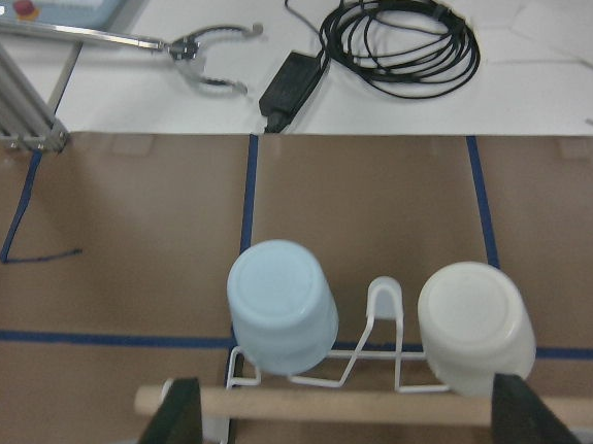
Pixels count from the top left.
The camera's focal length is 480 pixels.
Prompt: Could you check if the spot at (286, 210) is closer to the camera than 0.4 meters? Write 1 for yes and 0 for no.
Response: 0

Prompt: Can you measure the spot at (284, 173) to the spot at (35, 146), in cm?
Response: 27.3 centimeters

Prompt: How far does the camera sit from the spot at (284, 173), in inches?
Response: 19.9 inches

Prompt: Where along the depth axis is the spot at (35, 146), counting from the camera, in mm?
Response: 527 millimeters

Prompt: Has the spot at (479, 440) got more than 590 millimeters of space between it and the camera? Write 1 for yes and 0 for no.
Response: 0

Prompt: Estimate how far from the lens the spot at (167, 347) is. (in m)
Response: 0.428 meters

